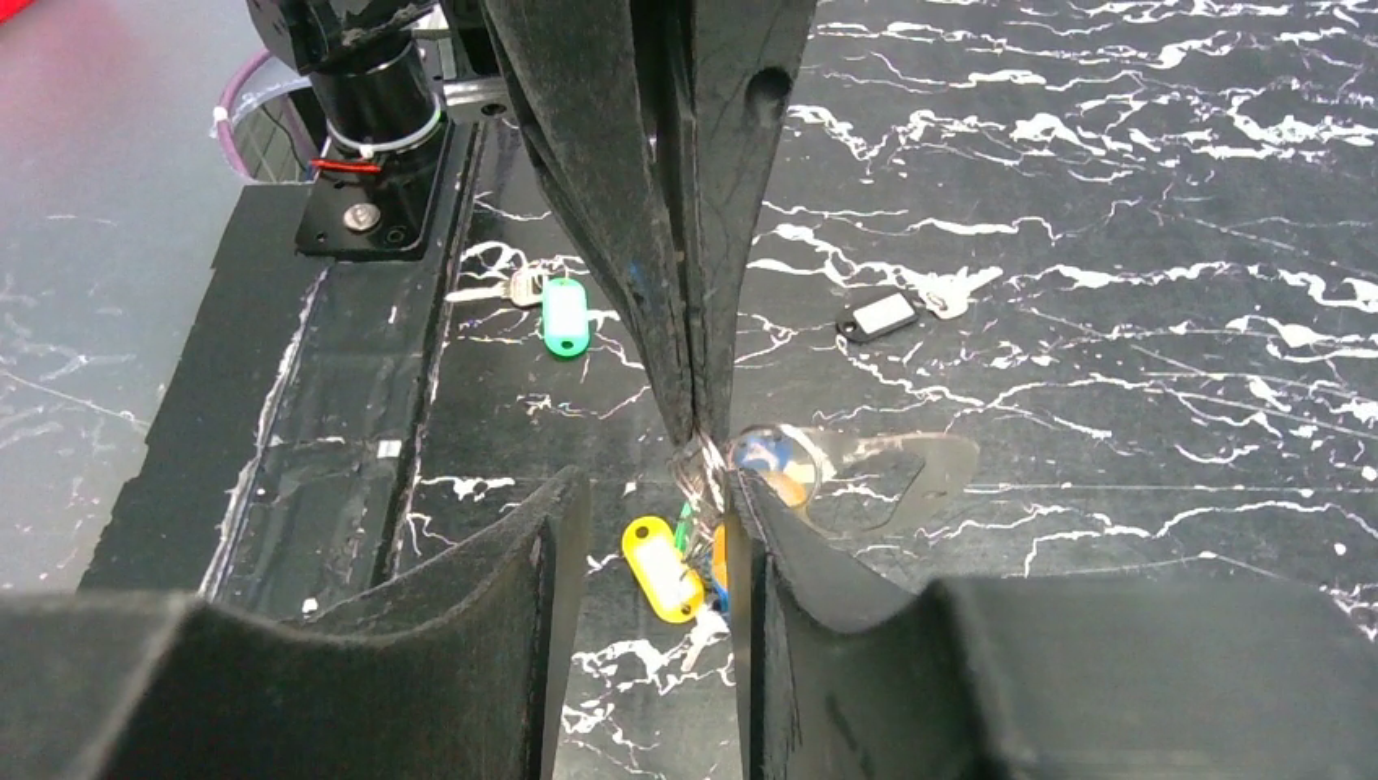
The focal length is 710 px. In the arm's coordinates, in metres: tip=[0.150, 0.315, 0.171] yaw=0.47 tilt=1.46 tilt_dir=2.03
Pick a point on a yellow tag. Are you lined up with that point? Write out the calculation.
Yellow tag: at (671, 585)
Going straight down, the gripper lands at: (658, 658)
Error right in the picture ~ 0.006 m
Error up in the picture ~ 0.027 m
Picture right, in the arm's axes = (cos(yaw), sin(yaw)) = (cos(0.47), sin(0.47)) = (0.892, 0.453)
Picture up, in the arm's axes = (-sin(yaw), cos(yaw)) = (-0.453, 0.892)
Move = error right * picture right + error up * picture up = 0.006 * (0.892, 0.453) + 0.027 * (-0.453, 0.892) = (-0.007, 0.027) m
Goal = tip + move = (0.150, 0.315) + (-0.007, 0.027) = (0.143, 0.342) m
Distance to move = sqrt((-0.007)**2 + 0.027**2) = 0.028 m
Lined up (within 0.02 m)? 0.028 >= 0.02, so no
